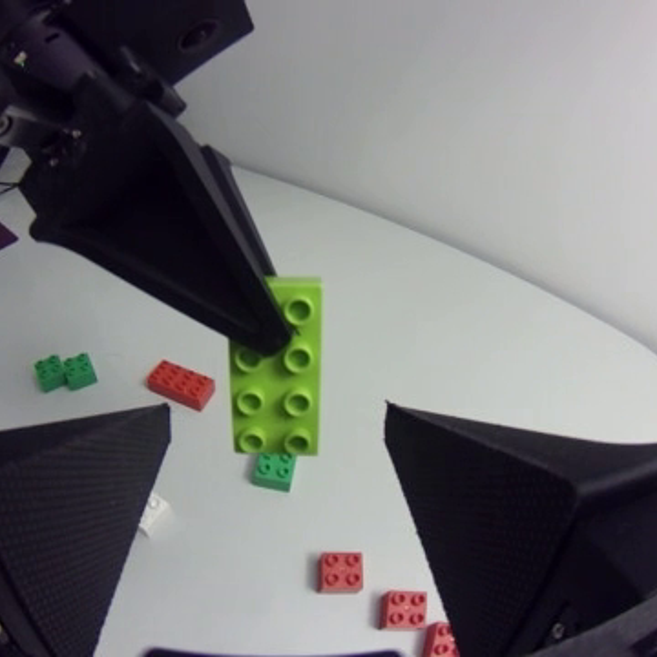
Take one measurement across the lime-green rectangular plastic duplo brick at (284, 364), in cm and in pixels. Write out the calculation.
Physical size ≈ 3.0 cm
Endpoints: (230, 363), (321, 366)
Apparent size = √((321 − 230)² + (366 − 363)²) = 91 px
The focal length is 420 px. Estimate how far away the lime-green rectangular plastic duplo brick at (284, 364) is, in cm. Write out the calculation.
Depth = focal length × physical size / apparent size = 420 × 3.0 / 91 = 13.8 cm
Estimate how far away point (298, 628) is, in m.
0.24
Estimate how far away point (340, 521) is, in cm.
31.8
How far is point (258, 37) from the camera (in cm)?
74.8
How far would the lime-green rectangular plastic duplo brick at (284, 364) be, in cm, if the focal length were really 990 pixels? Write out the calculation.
Depth = focal length × physical size / apparent size = 990 × 3.0 / 91 = 32.6 cm
